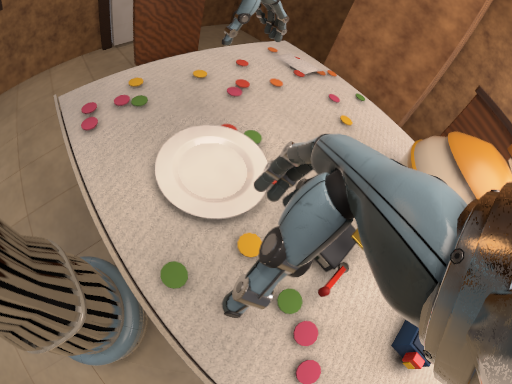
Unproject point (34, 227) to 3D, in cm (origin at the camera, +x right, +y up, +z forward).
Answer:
(-129.3, -20.7, 94.2)

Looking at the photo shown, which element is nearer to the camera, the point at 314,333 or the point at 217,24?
the point at 314,333

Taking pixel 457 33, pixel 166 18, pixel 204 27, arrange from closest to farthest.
1. pixel 457 33
2. pixel 166 18
3. pixel 204 27

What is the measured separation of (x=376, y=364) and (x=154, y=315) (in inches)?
18.10

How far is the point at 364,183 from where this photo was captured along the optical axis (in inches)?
3.26

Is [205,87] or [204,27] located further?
[204,27]

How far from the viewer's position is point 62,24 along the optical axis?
1.413 meters

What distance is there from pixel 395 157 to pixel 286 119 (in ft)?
1.429

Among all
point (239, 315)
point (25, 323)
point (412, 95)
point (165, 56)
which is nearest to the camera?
point (239, 315)

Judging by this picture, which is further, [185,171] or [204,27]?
[204,27]

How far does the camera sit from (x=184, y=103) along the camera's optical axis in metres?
0.631

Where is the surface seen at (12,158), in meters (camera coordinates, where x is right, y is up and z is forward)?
(-1.816, 0.250, 1.081)

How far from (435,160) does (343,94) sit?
576mm

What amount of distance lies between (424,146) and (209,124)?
0.577 meters

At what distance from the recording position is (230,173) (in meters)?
0.531

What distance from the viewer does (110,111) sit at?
0.552 meters

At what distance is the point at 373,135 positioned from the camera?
795 millimetres

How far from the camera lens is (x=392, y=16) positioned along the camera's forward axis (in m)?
0.708

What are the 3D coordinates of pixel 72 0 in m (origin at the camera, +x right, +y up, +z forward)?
(-1.845, 1.925, 1.290)

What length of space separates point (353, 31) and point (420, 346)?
1.226m

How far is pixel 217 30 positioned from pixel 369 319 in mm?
3541

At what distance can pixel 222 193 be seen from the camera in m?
0.498

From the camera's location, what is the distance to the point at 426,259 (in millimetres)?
47
